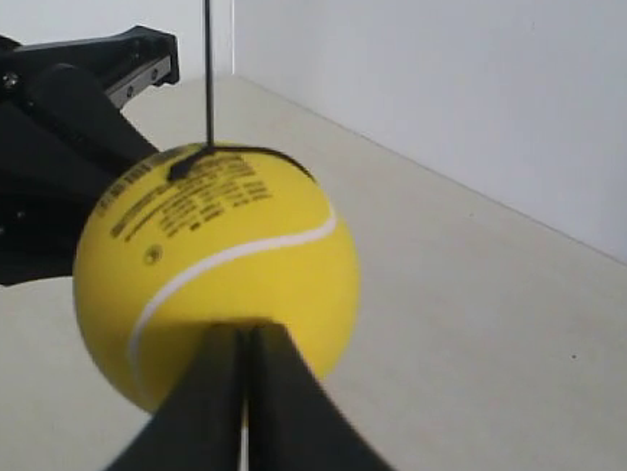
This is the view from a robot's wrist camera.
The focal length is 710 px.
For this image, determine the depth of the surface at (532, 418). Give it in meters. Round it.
The surface at (532, 418) sits about 0.46 m away.

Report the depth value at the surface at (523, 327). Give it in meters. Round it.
That's 0.54 m.

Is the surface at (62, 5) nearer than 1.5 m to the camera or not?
Yep.

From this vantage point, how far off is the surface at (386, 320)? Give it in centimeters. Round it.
The depth is 54 cm.

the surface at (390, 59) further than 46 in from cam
Nope.

